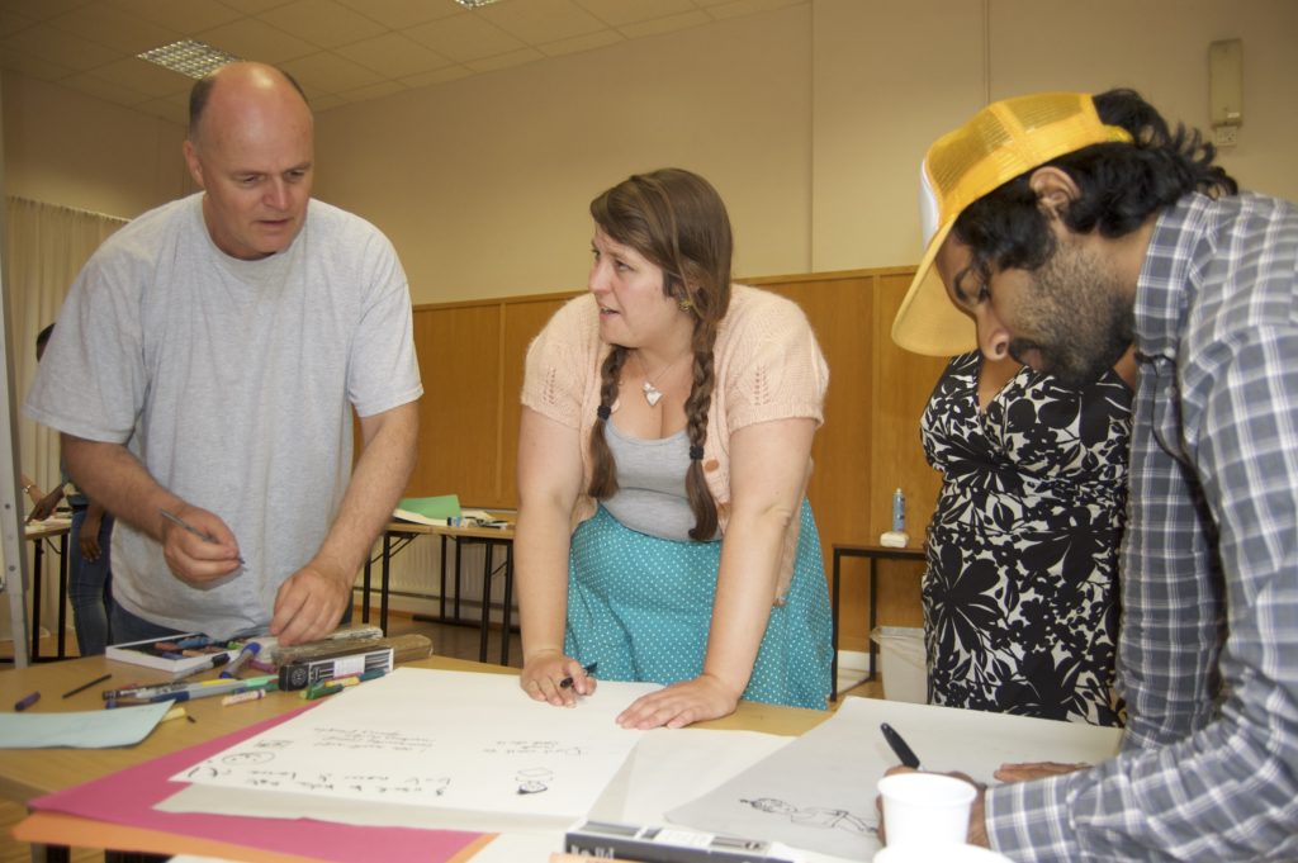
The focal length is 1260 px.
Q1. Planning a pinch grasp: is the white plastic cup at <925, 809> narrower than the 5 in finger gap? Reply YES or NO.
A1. YES

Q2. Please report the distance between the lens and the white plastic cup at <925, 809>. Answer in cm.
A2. The camera is 89.3 cm from the white plastic cup at <925, 809>.

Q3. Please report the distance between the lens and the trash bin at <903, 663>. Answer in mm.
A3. Around 3737 mm.

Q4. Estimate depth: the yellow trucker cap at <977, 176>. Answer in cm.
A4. The camera is 113.8 cm from the yellow trucker cap at <977, 176>.

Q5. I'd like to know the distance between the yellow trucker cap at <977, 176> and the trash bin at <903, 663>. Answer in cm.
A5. Roughly 279.3 cm in a straight line.

